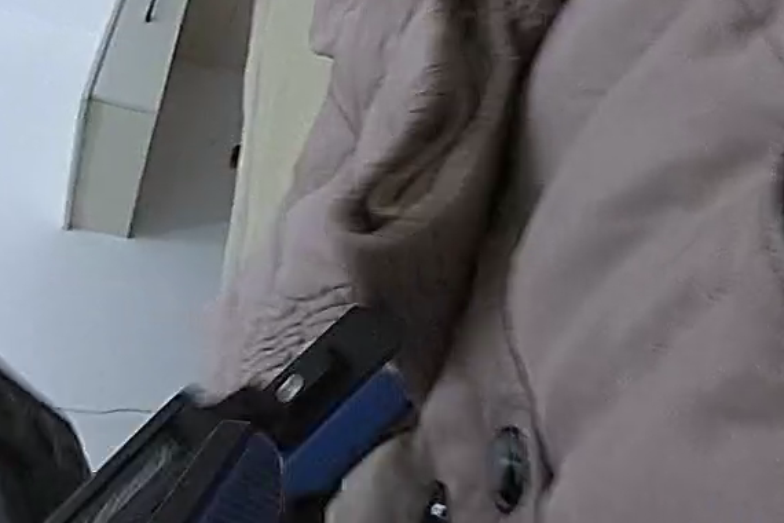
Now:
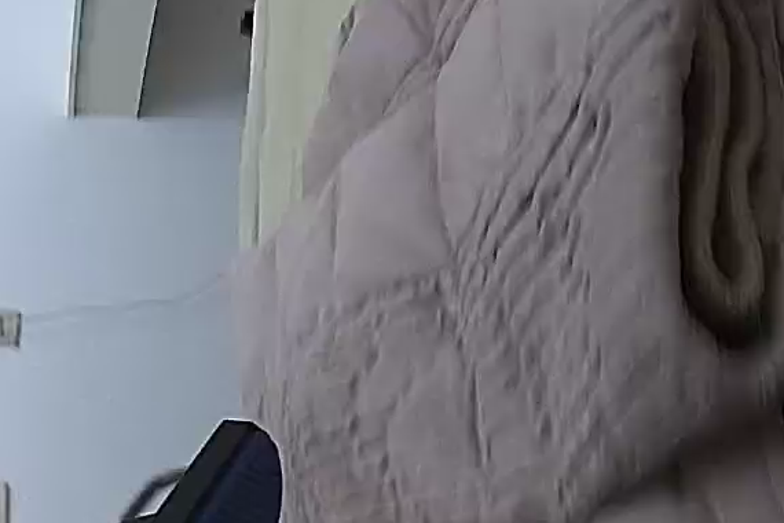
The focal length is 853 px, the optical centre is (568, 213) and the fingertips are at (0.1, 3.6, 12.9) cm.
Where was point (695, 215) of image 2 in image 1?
[395, 179]
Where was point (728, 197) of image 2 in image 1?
[425, 169]
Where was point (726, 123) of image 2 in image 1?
[453, 137]
